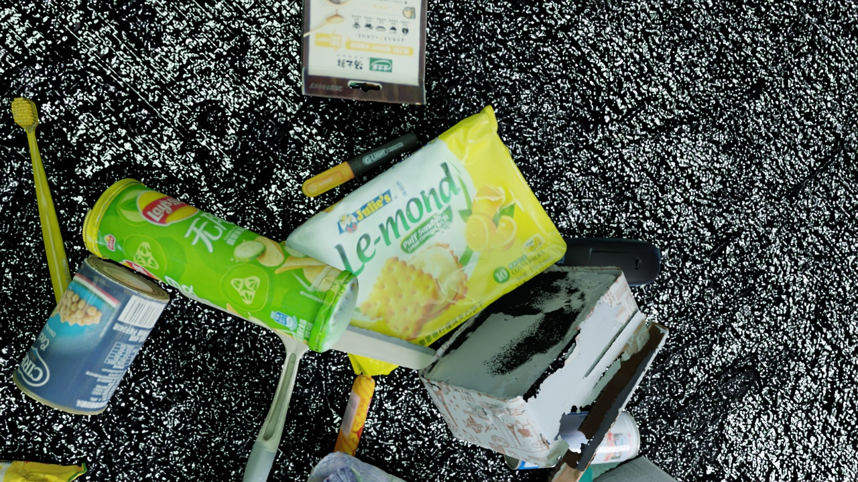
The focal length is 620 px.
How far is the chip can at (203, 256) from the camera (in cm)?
51.1
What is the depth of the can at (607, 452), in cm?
63.9
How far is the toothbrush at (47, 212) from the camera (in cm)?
52.8
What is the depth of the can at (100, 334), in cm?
51.6
